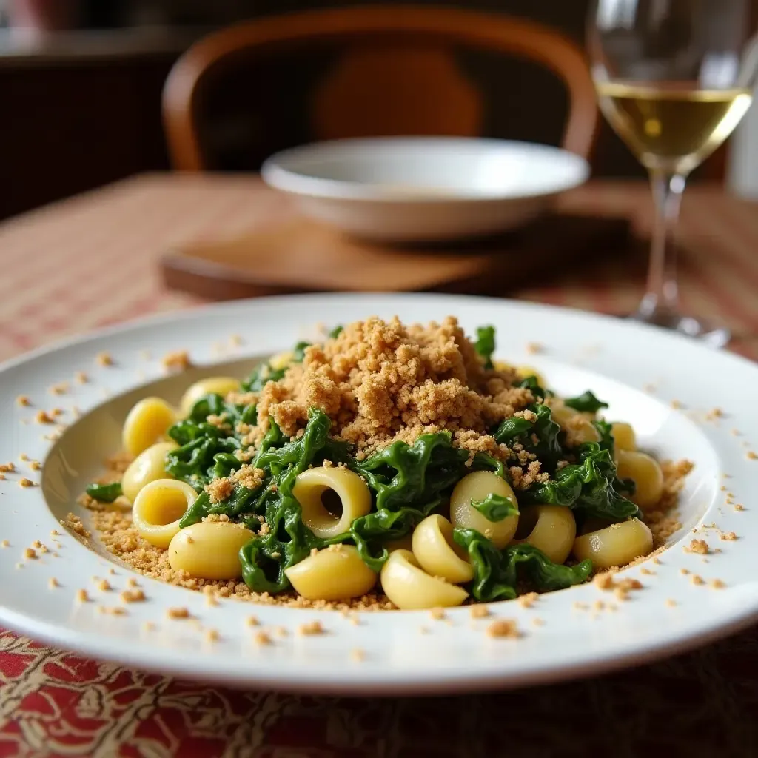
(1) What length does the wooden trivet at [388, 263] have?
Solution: 9.7 inches
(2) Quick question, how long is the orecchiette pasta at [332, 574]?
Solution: 1.1 inches
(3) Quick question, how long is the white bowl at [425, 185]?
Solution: 7.4 inches
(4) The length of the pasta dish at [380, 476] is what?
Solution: 8.1 inches
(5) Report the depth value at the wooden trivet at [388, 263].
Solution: 31.1 inches
